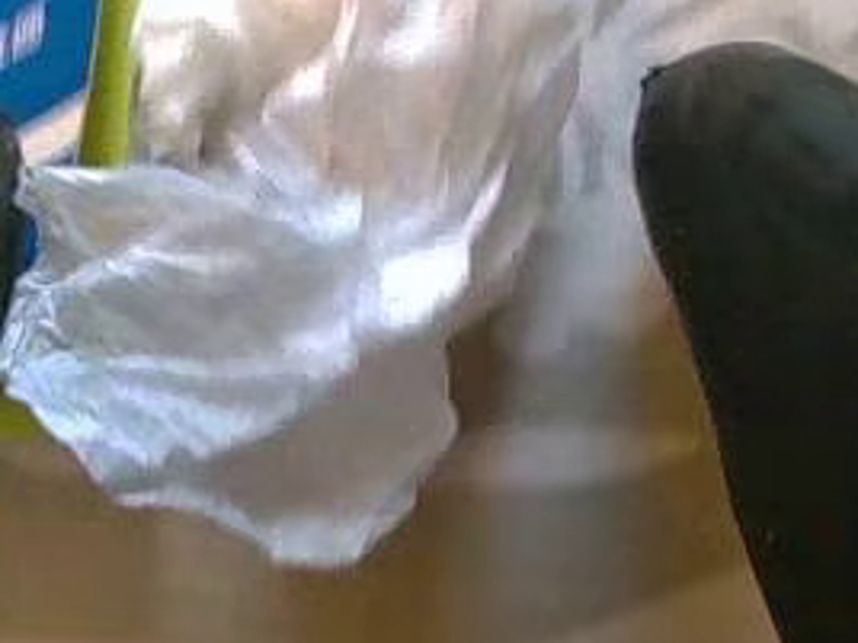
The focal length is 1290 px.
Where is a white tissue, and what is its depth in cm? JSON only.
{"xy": [238, 311], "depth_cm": 8.8}
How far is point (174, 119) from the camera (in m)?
0.101
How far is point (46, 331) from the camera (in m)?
0.088
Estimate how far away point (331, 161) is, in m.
0.094
